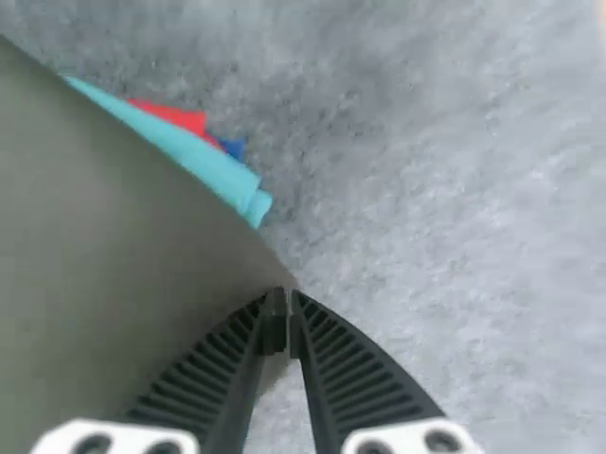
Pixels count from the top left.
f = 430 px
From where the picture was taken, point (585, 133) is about 24.5 centimetres away.
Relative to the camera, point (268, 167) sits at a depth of 20.8 centimetres.
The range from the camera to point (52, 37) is 18.5 centimetres.
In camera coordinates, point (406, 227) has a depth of 22.6 centimetres.
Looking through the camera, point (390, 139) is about 22.0 centimetres away.
